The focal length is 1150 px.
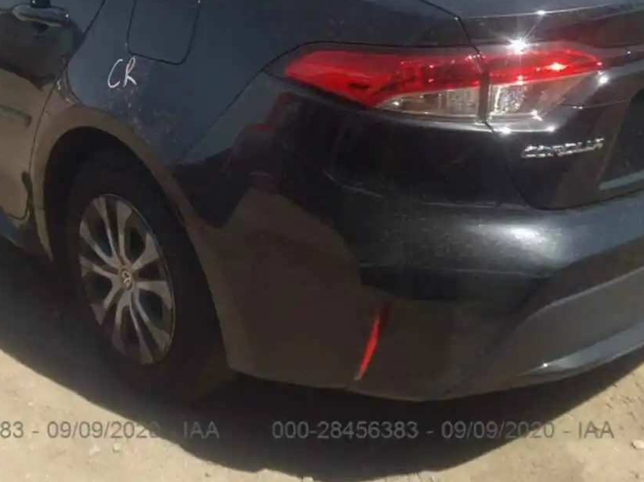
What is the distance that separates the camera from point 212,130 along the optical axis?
8.87ft

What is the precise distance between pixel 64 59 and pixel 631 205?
1.56m

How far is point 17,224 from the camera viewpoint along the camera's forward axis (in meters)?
3.62

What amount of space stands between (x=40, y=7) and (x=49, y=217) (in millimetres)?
634

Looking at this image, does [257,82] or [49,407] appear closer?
[257,82]

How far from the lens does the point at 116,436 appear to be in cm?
321

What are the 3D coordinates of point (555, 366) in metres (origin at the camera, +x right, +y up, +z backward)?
(0.53, -0.29, -2.70)

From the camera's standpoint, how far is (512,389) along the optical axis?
10.7ft

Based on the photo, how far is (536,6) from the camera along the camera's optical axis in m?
2.46

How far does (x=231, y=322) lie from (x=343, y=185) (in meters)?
0.53

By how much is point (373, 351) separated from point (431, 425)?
693 mm

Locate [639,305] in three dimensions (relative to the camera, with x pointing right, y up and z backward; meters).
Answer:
(0.74, -0.15, -2.76)

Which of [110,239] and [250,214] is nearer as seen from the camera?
[250,214]

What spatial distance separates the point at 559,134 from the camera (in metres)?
2.49

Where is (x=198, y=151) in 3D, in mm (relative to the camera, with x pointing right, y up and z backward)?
(-297, 216, -2731)

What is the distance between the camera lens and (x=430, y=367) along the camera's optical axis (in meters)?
2.63

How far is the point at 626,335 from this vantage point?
2.79m

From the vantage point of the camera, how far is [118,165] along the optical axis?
3.06 m

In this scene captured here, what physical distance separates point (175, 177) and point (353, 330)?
58cm

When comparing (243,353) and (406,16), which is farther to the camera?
(243,353)

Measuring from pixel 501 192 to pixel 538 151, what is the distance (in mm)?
118
